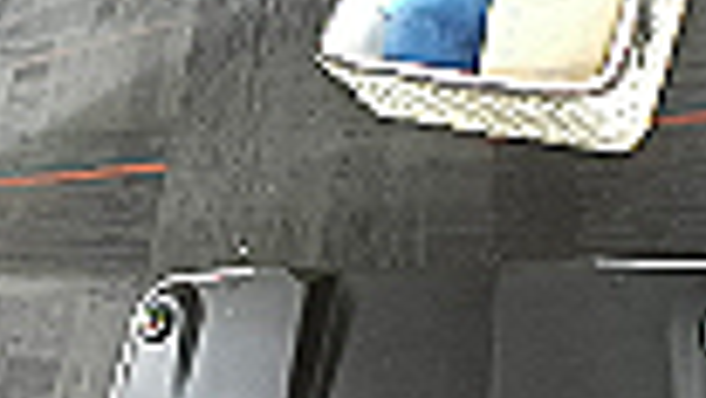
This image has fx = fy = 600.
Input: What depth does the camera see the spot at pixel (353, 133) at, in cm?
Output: Roughly 94.0 centimeters.
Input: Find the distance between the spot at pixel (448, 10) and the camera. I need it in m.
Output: Roughly 0.731 meters.
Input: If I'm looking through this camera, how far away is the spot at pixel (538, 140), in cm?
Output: Roughly 78.9 centimeters.
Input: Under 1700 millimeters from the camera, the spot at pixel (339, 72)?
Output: Yes.
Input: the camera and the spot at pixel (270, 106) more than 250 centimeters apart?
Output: No.
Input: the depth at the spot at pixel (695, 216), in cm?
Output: Roughly 67.8 centimeters.
